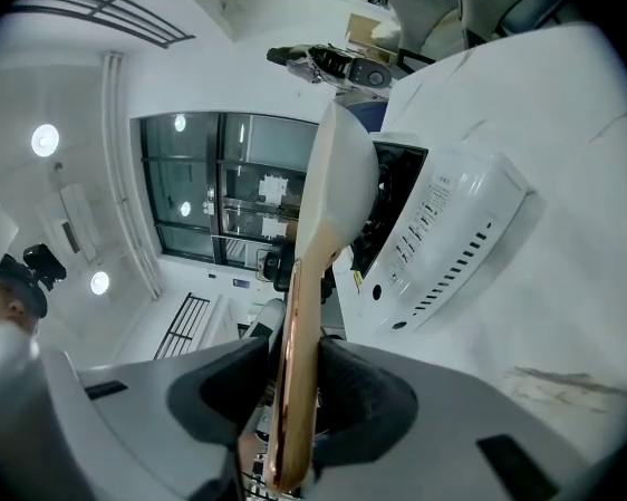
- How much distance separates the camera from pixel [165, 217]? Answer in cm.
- Around 320.5 centimeters.
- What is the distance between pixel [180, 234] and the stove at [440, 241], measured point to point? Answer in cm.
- Around 488.7 centimeters.
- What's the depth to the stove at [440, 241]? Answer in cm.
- Around 15.5 centimeters.
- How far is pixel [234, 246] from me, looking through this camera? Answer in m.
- Around 3.837 meters.
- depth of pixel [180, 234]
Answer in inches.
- Around 139.2 inches.
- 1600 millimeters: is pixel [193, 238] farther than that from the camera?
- Yes.
